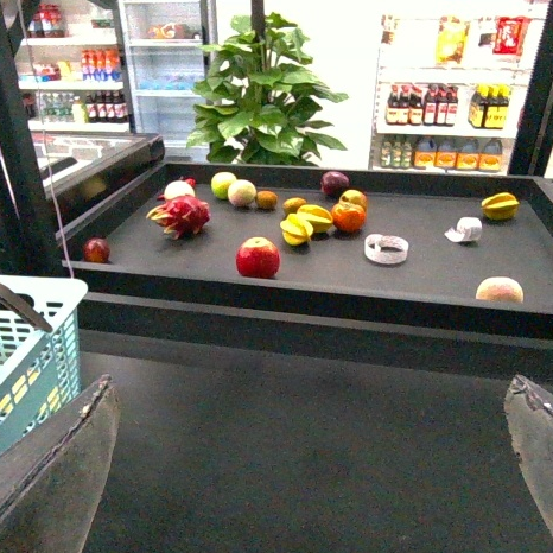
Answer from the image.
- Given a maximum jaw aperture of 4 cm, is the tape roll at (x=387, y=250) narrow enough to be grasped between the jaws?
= No.
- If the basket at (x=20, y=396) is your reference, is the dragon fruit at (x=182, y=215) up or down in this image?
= up
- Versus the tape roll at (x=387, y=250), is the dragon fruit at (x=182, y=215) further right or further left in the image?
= left
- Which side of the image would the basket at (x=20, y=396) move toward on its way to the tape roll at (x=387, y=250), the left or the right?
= right
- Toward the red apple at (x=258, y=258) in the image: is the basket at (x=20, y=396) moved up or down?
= up
